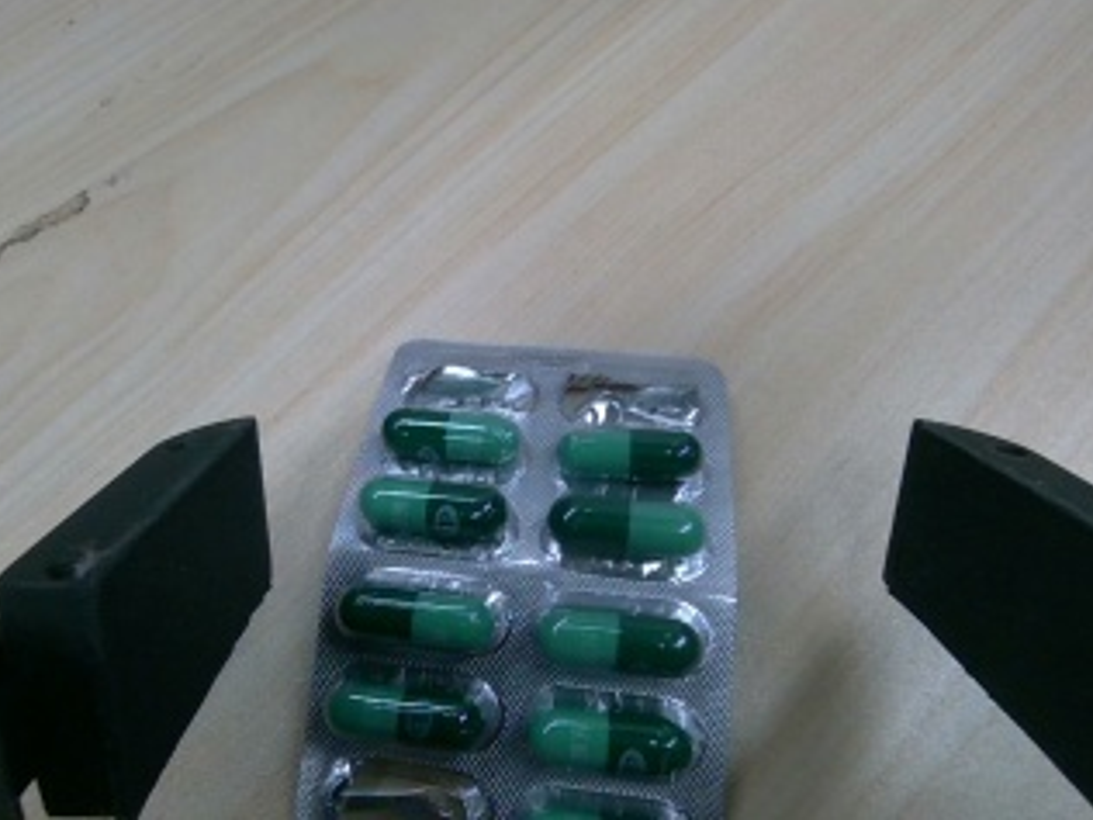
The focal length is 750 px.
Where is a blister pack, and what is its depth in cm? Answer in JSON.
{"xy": [524, 672], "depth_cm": 10.4}
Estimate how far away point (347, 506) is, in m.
0.115
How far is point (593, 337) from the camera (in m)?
0.135
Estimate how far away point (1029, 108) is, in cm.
15.0
